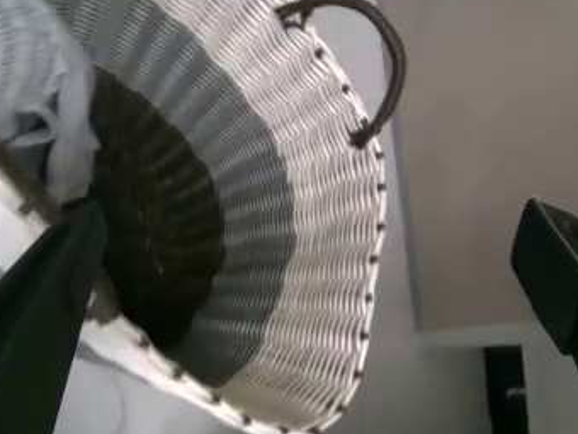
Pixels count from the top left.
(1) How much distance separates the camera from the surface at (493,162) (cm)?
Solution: Measured from the camera, the surface at (493,162) is 102.7 cm away.
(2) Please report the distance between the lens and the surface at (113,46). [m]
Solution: The depth of the surface at (113,46) is 0.652 m.
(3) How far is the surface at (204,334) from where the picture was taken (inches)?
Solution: The camera is separated from the surface at (204,334) by 26.3 in.
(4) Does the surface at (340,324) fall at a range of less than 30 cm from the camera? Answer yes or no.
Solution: No
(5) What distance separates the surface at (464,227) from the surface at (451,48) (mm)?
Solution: The Euclidean distance from the surface at (464,227) to the surface at (451,48) measures 357 mm.
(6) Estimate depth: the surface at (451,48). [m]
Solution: The surface at (451,48) sits 1.111 m from the camera.
